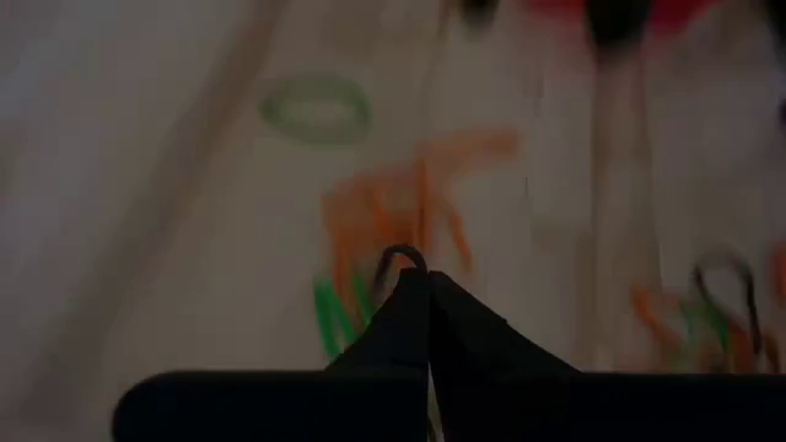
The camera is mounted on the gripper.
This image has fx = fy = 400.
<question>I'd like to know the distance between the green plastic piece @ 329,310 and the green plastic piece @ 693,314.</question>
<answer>Close to 23.0 cm.</answer>
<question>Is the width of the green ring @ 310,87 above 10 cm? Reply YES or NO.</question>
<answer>NO</answer>
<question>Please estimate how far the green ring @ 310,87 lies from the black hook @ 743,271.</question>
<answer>About 32.8 cm.</answer>
